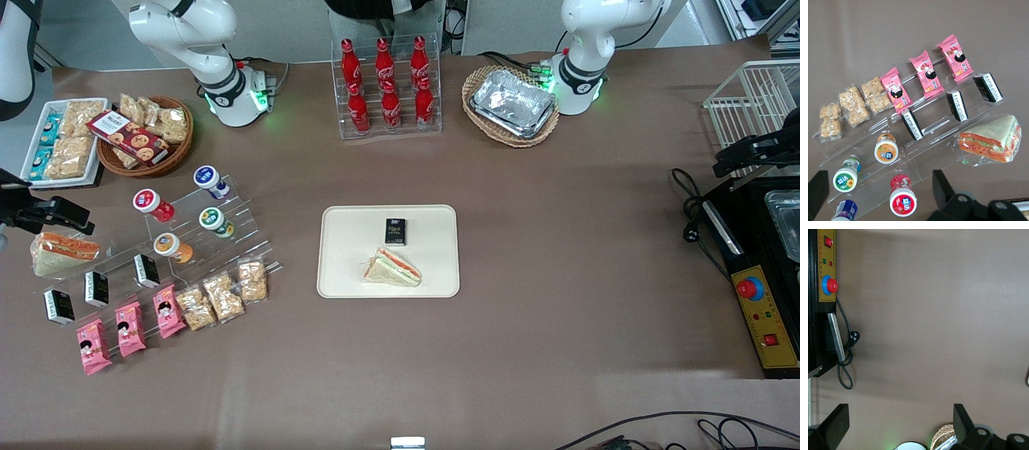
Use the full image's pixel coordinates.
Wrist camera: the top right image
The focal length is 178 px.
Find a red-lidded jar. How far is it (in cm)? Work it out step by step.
Location: (903, 199)
Endpoints: (890, 195), (915, 195)
Apparent size = 915 - 890 = 25 px
Real size ≈ 5.1 cm
Distance = focal length × real size / apparent size = 178 × 5.1 / 25 = 36.3 cm
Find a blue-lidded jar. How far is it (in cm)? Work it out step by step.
Location: (845, 210)
Endpoints: (836, 210), (857, 210)
Apparent size = 857 - 836 = 21 px
Real size ≈ 5.1 cm
Distance = focal length × real size / apparent size = 178 × 5.1 / 21 = 43.2 cm
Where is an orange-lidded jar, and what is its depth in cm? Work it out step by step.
Location: (886, 151)
Endpoints: (875, 148), (897, 148)
Apparent size = 897 - 875 = 22 px
Real size ≈ 5.3 cm
Distance = focal length × real size / apparent size = 178 × 5.3 / 22 = 42.9 cm
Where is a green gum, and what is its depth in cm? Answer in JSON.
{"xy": [846, 177], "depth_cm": 41.4}
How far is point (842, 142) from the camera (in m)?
0.579
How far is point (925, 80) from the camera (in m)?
0.497
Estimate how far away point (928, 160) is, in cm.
58.8
